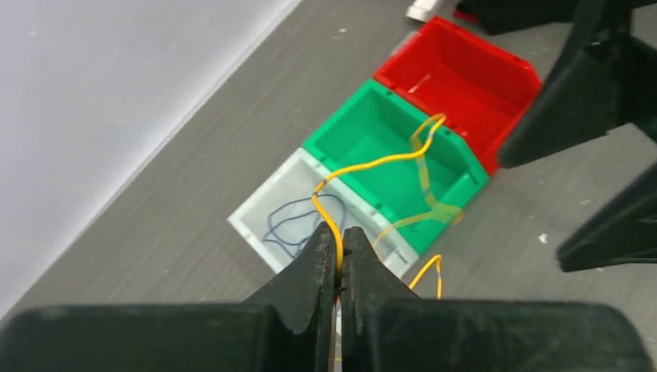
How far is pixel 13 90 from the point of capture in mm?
514

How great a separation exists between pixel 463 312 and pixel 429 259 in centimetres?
49.6

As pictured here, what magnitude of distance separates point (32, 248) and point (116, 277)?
132mm

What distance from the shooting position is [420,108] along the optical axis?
50.6 centimetres

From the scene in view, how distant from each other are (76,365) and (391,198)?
52.9cm

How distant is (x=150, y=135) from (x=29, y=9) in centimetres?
23.3

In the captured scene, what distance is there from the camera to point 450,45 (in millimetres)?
563

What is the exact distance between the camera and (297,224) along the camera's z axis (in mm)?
569

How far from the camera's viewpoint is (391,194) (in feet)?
1.821

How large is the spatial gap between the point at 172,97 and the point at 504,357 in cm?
70.7

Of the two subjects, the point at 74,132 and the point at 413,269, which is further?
the point at 74,132

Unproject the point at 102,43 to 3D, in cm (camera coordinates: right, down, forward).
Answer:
(-28.3, -17.8, 55.9)

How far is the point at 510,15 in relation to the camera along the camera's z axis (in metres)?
0.587

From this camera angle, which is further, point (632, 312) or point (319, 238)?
point (632, 312)

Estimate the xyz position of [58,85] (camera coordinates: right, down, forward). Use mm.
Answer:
(-328, -122, 546)

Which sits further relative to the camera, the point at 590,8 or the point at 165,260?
the point at 165,260

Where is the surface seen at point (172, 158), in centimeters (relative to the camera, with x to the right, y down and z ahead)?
(-23.4, -4.1, 67.4)

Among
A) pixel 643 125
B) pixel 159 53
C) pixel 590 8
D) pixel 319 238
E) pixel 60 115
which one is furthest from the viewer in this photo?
pixel 159 53

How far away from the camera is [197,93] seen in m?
0.702

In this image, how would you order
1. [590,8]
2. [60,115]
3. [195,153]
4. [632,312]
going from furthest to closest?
1. [195,153]
2. [60,115]
3. [632,312]
4. [590,8]

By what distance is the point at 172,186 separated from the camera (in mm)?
653

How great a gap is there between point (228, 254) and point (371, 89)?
27.9cm

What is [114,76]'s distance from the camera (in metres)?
0.593
